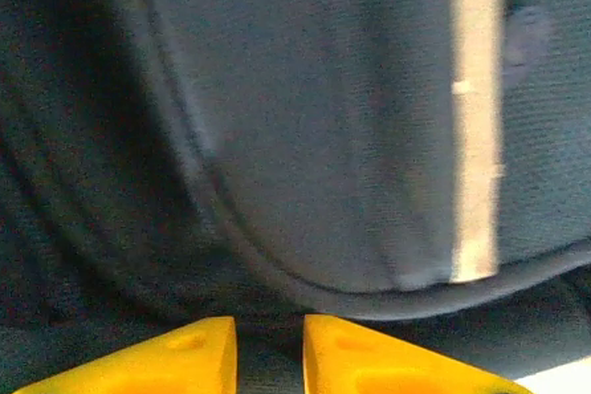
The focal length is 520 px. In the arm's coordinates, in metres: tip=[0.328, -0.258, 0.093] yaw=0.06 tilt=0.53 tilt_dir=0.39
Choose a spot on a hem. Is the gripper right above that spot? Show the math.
Hem: at (359, 297)
Spot straight below the gripper: (254, 331)
Error right in the picture ~ 0.020 m
Error up in the picture ~ 0.005 m
Picture right, in the arm's axes = (cos(yaw), sin(yaw)) = (cos(0.06), sin(0.06)) = (0.998, 0.060)
Picture up, in the arm's axes = (-sin(yaw), cos(yaw)) = (-0.060, 0.998)
Move = error right * picture right + error up * picture up = 0.020 * (0.998, 0.060) + 0.005 * (-0.060, 0.998) = (0.020, 0.006) m
Goal = tip + move = (0.328, -0.258) + (0.020, 0.006) = (0.348, -0.252) m
Distance to move = sqrt(0.020**2 + 0.006**2) = 0.021 m
Lined up (within 0.02 m)? 0.021 >= 0.02, so no
